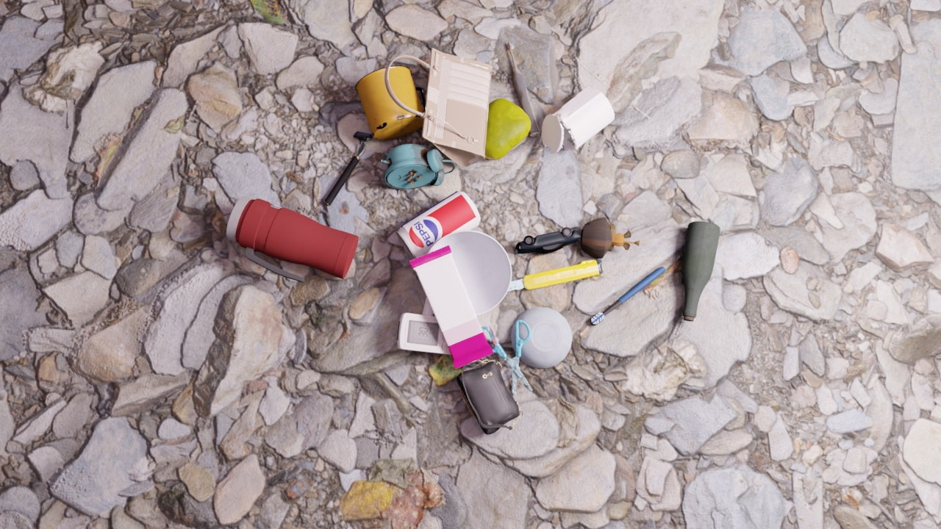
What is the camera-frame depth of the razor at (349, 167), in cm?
117.2
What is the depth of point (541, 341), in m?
1.123
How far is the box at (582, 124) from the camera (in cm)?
119.1
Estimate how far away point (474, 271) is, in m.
1.086
